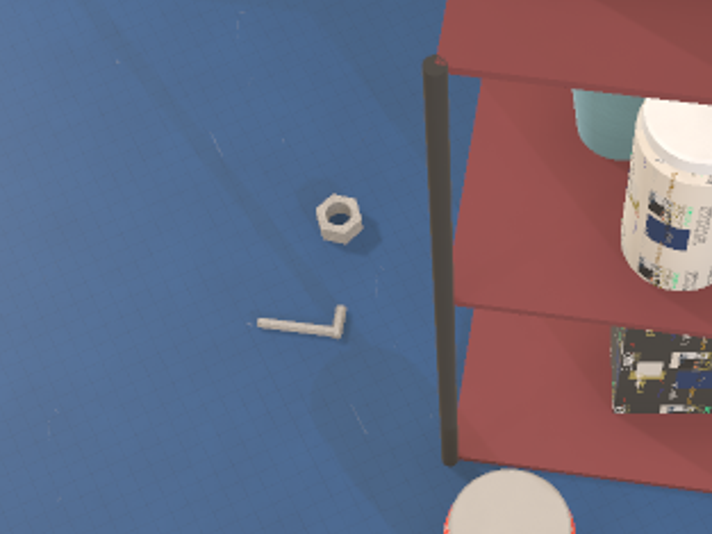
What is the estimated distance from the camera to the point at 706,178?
99.9 centimetres

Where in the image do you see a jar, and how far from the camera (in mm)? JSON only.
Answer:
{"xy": [690, 192], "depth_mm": 1008}

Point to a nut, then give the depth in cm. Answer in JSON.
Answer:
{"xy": [340, 207], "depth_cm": 144.8}

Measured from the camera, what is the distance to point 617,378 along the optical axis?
130.7cm

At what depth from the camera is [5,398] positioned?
4.583ft

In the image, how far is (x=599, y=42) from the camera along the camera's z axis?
2.966ft

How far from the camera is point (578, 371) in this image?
4.500 feet

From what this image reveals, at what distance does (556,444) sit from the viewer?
1345mm
